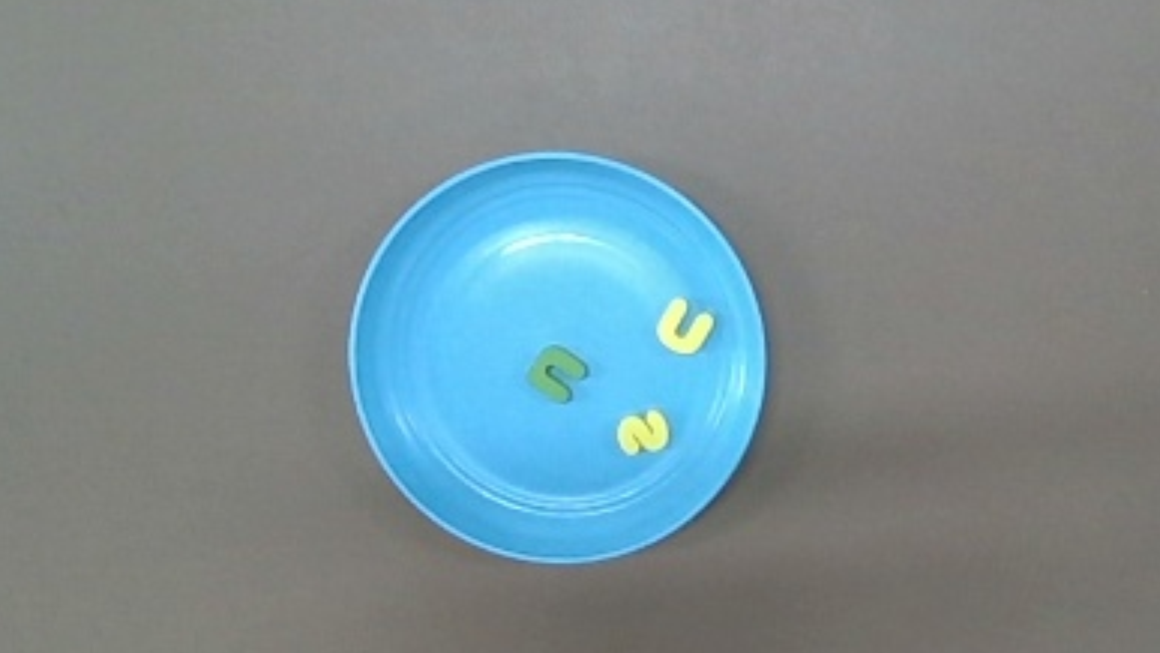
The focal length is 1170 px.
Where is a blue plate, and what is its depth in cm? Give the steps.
Position in the image: (562, 414)
Edge pixels: (352, 357), (765, 357)
Span in the image = 765 - 352 = 413 px
Actual span ≈ 19.6 cm
Distance = focal length · actual span / span in the image = 1170 · 19.6 / 413 = 55.5 cm
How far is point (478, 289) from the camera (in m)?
0.57
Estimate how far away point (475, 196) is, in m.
0.55
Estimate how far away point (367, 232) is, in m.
0.57
